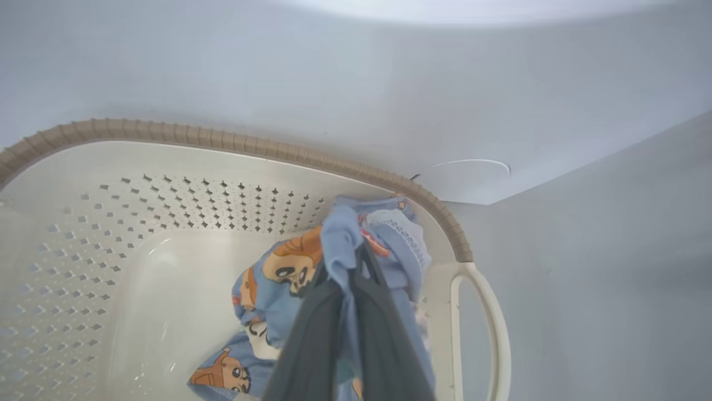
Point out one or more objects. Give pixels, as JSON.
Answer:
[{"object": "clothes", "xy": [278, 267]}]

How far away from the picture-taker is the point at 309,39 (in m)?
0.106

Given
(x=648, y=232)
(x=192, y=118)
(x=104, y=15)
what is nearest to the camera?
(x=104, y=15)

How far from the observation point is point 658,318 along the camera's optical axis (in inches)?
19.10

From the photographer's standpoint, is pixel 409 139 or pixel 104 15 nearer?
pixel 104 15

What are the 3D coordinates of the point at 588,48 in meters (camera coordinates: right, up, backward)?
(0.103, 0.064, -0.117)

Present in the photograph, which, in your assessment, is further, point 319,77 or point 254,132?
point 254,132

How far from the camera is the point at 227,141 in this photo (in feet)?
0.516

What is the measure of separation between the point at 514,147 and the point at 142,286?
337 millimetres

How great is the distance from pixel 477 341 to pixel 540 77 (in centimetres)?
32.4

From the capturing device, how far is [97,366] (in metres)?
0.209

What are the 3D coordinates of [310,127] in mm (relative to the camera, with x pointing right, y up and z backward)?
(-25, 39, -161)

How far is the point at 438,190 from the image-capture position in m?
0.289

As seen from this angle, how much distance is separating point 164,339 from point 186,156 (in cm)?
18.5

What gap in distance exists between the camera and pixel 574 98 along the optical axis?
15.1 centimetres

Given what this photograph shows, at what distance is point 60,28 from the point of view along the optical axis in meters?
0.088

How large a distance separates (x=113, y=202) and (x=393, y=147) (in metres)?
0.196

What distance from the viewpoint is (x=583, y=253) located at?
0.468 meters
